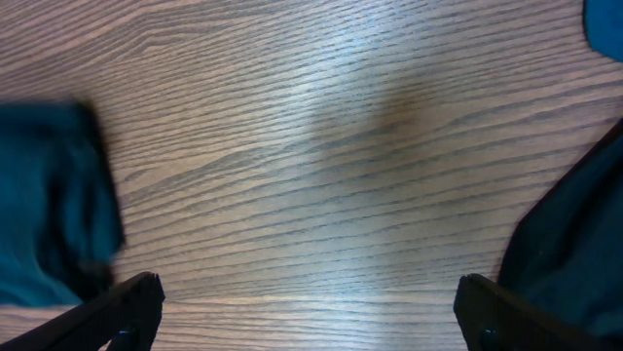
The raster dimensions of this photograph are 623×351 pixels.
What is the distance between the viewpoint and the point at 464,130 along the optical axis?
188 mm

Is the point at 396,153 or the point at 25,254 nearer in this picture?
the point at 396,153

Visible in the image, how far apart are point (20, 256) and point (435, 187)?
1.112ft

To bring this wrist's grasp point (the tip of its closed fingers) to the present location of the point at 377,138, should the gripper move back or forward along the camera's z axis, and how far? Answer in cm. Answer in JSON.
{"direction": "forward", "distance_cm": 10.6}

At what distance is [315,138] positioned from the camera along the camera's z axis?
0.208 meters

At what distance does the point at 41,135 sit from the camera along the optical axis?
0.243m

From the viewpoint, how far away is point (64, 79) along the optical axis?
234 millimetres

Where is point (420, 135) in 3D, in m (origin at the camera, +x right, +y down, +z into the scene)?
(0.069, -0.024, 0.194)

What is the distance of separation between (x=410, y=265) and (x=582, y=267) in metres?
0.099

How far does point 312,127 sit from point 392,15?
80mm

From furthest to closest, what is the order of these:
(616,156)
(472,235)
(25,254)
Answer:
(25,254) > (472,235) > (616,156)

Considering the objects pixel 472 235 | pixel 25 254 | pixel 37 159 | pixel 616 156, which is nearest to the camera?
pixel 616 156

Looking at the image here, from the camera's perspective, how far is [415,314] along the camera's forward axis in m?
0.233

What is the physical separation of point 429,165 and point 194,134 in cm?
16.2

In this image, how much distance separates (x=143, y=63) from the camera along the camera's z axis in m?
0.218

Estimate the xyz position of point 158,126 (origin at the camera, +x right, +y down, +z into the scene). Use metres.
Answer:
(-0.110, -0.035, 0.230)

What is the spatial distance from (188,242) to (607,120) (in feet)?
0.943

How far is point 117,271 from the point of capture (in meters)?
0.282

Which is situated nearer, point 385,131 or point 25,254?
point 385,131

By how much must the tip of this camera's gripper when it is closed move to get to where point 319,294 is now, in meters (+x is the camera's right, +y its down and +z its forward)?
(0.009, 0.059, 0.150)

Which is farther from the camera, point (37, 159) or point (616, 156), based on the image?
point (37, 159)

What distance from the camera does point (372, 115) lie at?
0.645 feet

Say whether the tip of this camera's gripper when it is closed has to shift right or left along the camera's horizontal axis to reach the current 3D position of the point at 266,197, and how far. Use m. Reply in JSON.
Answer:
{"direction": "left", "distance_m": 0.030}

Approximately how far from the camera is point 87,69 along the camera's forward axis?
0.228 meters

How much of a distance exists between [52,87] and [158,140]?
9.4 centimetres

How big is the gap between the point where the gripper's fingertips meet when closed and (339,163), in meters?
0.125

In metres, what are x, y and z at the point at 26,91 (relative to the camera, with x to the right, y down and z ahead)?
(-0.220, -0.065, 0.244)
